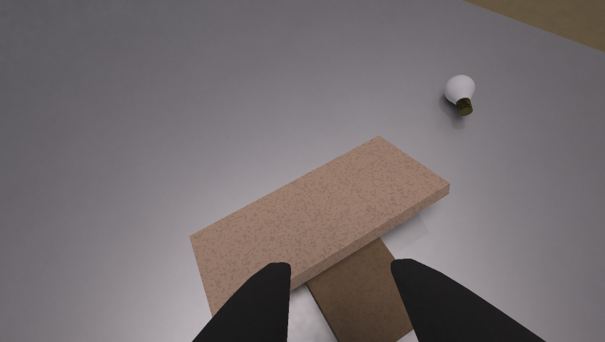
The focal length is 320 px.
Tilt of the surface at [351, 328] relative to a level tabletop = 0°
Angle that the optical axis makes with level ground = 61°
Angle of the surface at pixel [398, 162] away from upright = 67°
